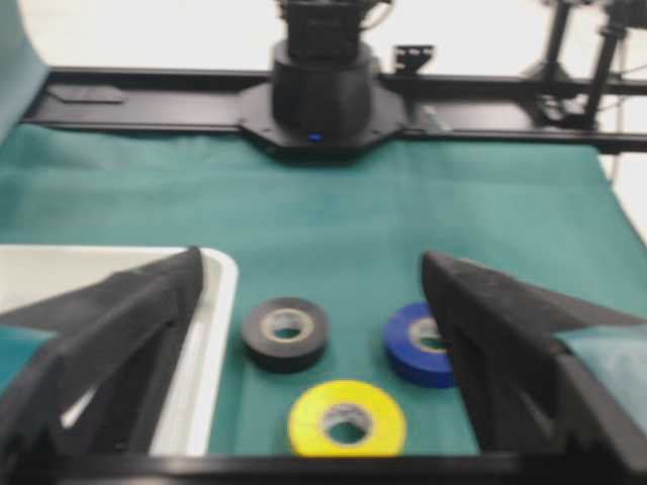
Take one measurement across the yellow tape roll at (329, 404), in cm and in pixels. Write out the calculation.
Physical size: about 7.7 cm
Opposite edges: (289, 418), (403, 418)
Apparent size = 403 - 289 = 114 px
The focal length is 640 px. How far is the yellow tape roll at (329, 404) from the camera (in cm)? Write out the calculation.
Depth = focal length * physical size / apparent size = 640 * 7.7 / 114 = 43.2 cm
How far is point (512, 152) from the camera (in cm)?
78.5
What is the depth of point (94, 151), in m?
0.761
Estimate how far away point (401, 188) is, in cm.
71.0
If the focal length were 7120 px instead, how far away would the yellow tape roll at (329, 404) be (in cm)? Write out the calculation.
Depth = focal length * physical size / apparent size = 7120 * 7.7 / 114 = 480.9 cm
